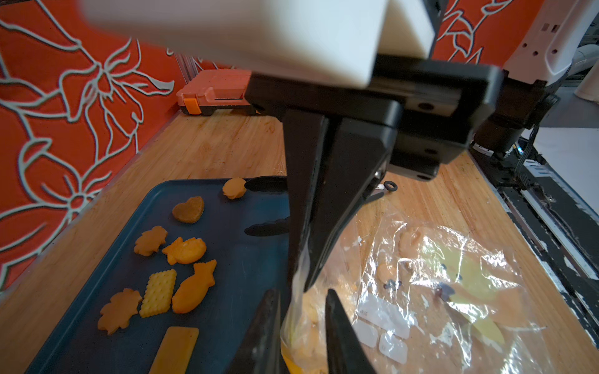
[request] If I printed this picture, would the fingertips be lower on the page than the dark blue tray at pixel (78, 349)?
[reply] no
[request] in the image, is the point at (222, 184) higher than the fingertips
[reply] yes
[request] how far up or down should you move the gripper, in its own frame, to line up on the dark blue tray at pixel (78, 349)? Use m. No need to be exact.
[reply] 0.17 m down
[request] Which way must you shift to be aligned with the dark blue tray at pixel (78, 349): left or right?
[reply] left
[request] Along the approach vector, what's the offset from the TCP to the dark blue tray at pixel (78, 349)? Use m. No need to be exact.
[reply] about 0.07 m
